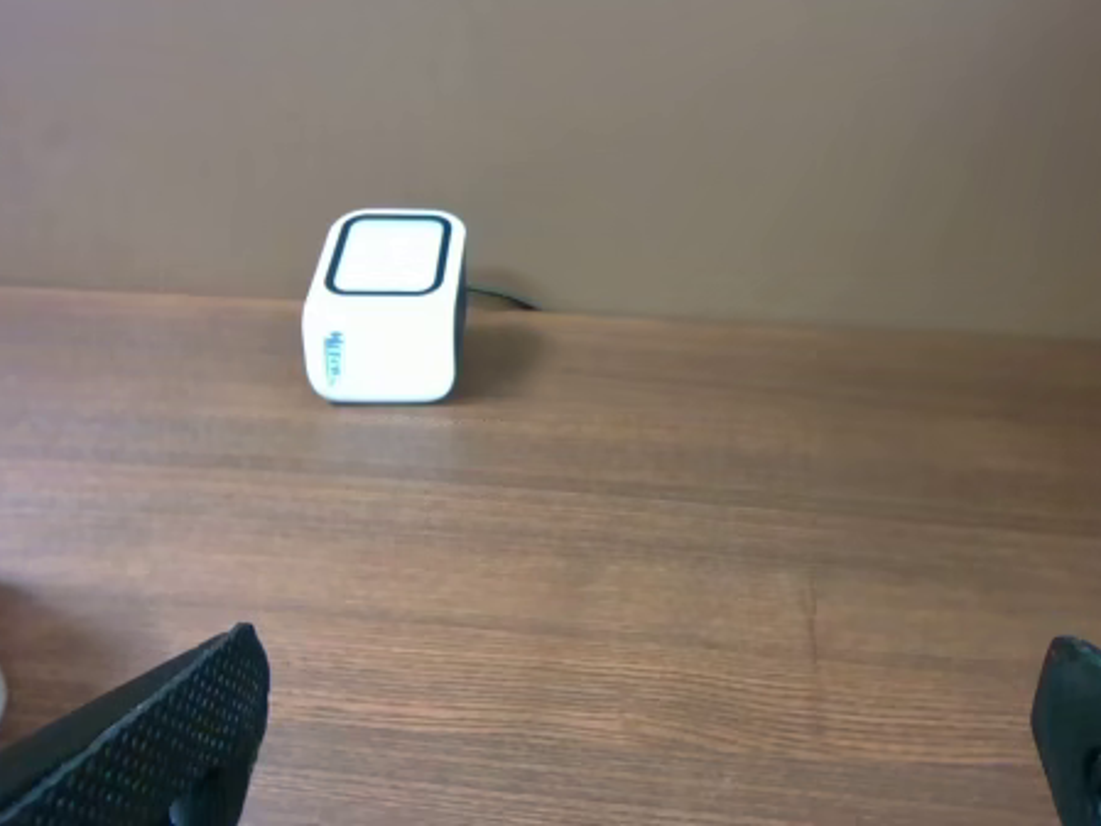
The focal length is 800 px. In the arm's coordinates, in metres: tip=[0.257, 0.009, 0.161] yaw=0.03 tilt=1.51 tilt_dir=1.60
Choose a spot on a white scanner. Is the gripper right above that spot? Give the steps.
White scanner: pixel (383, 300)
Going straight down, the gripper lands: below the picture
Gap right in the picture ≈ -0.159 m
Gap up in the picture ≈ 0.378 m
Picture right, in the arm's axes = (cos(yaw), sin(yaw)) = (cos(0.03), sin(0.03)) = (1.000, 0.030)
Picture up, in the arm's axes = (-sin(yaw), cos(yaw)) = (-0.030, 1.000)
Move = gap right × picture right + gap up × picture up = -0.159 × (1.000, 0.030) + 0.378 × (-0.030, 1.000) = (-0.170, 0.373) m
New position = tip + move = (0.257, 0.009) + (-0.170, 0.373) = (0.087, 0.382) m
Length of the move = √((-0.170)² + 0.373²) = 0.410 m
Lined up (within 0.02 m)? 0.410 ≥ 0.02, so no
